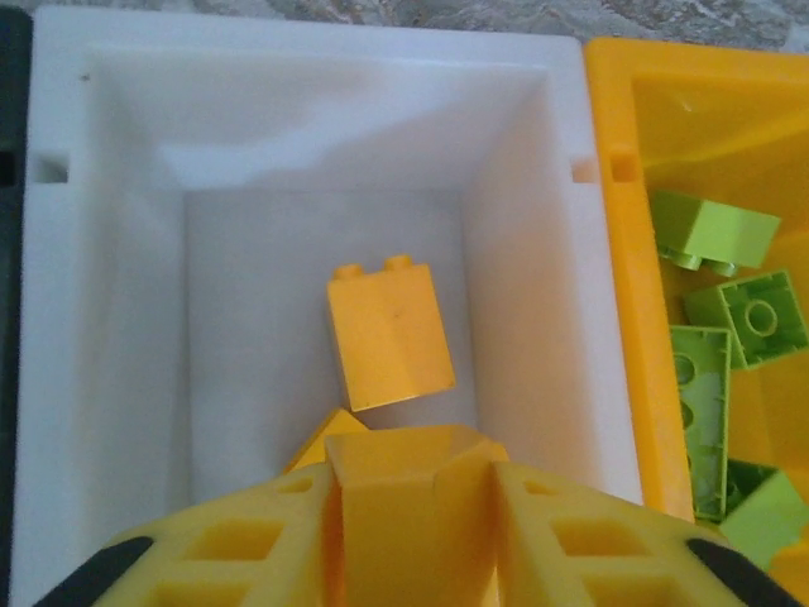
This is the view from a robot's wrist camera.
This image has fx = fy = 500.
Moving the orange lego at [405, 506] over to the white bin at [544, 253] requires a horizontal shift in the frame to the right.
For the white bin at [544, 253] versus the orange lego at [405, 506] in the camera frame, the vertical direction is up.
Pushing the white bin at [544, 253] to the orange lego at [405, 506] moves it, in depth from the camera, closer
